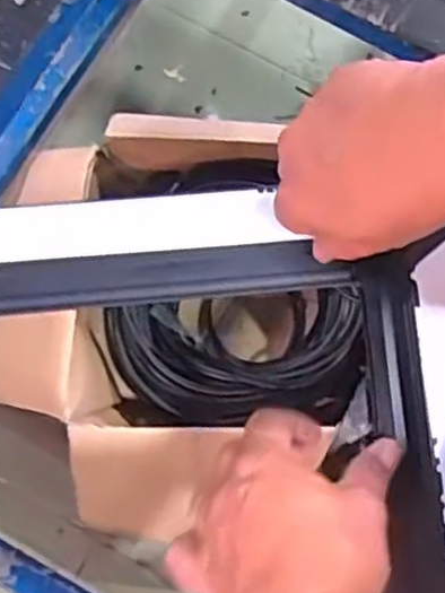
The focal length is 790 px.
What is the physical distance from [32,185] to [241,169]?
31.3 cm

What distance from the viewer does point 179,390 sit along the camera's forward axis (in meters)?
1.151

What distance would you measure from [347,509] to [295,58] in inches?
42.91

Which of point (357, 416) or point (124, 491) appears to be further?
point (124, 491)

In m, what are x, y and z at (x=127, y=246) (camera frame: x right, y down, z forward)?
(-0.053, -0.029, 0.457)

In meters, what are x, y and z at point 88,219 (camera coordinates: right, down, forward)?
(-0.075, -0.045, 0.458)

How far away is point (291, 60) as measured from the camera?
135.1 cm

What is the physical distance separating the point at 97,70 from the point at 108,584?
831 mm

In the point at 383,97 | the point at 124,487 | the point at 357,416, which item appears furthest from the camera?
the point at 124,487

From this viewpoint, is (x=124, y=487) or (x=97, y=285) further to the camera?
(x=124, y=487)

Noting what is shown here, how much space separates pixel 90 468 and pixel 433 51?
79.0cm

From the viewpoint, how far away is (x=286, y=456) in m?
0.415

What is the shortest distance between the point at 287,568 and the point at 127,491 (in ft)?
2.544

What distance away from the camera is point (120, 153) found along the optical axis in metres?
1.166

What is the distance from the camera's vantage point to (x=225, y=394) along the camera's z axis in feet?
3.739

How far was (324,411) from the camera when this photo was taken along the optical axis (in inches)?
44.85

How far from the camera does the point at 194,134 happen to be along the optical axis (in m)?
1.122

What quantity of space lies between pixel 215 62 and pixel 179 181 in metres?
0.260

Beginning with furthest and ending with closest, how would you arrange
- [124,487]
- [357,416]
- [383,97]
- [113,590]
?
[113,590]
[124,487]
[357,416]
[383,97]

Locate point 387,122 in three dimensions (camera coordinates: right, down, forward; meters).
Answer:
(0.072, -0.075, 0.333)

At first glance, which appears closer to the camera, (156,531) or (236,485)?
(236,485)

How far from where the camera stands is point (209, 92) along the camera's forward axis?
4.522ft

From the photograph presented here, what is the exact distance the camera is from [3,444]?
4.322 feet
